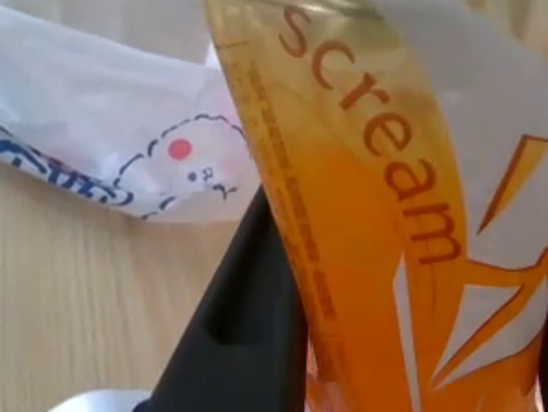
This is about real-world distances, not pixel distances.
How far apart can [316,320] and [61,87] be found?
0.771ft

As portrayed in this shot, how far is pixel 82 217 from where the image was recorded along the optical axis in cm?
31.0

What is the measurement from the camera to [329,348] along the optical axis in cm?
8.6

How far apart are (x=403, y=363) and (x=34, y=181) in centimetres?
25.4

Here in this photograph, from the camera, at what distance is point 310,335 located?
0.288 ft

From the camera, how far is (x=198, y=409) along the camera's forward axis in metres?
0.072

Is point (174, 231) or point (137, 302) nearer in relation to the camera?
point (137, 302)

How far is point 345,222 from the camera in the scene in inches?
2.87

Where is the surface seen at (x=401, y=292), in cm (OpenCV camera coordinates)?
(1.6, 1.1, 7.6)

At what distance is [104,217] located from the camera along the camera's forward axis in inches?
12.67

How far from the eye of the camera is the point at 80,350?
0.252 metres

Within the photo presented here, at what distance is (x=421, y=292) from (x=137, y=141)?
247 mm

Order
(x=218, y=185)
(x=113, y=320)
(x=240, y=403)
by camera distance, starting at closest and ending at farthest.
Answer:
(x=240, y=403), (x=113, y=320), (x=218, y=185)

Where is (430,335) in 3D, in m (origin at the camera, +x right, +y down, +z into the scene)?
(0.021, 0.017, 0.078)

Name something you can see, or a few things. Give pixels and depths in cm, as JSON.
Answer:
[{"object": "bottle", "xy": [428, 167], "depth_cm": 6.7}]

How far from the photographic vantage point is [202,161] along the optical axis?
32.0cm

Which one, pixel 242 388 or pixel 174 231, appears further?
pixel 174 231

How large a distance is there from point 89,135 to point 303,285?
23.5cm
